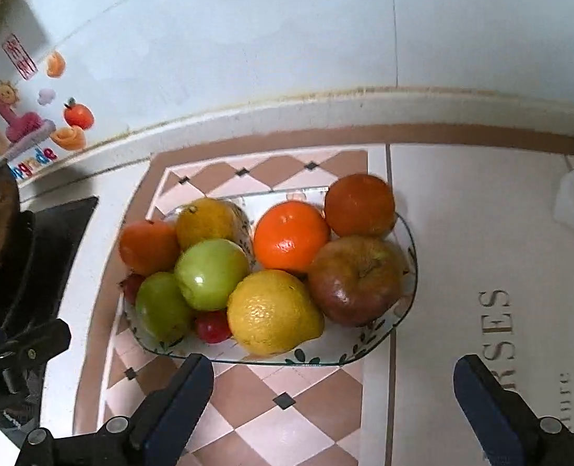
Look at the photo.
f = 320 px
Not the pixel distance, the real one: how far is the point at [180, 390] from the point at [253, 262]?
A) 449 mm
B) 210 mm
B)

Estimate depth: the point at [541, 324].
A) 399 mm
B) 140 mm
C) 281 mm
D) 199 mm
D)

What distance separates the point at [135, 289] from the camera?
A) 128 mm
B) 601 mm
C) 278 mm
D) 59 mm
C)

